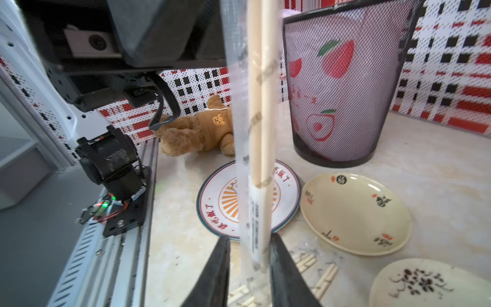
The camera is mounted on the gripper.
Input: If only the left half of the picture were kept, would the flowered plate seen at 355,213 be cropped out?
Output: yes
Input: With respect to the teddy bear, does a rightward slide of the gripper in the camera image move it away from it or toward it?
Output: away from it
